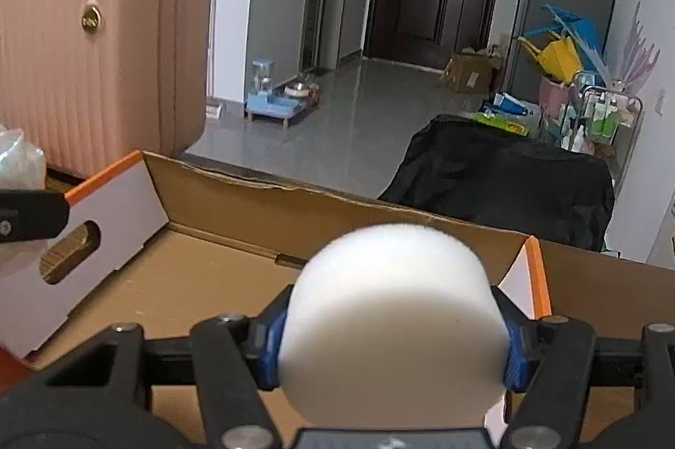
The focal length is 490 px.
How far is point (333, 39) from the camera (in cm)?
377.8
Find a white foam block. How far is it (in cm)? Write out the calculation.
Location: (394, 337)
Opposite edges: (285, 326), (505, 326)
Apparent size = 505 - 285 = 220 px
True size ≈ 4.6 cm
Distance from the camera = focal length × true size / apparent size = 490 × 4.6 / 220 = 10.2 cm
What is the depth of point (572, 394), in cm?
6.8
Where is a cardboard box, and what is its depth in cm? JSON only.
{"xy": [186, 245], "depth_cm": 37.9}
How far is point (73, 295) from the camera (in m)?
0.280
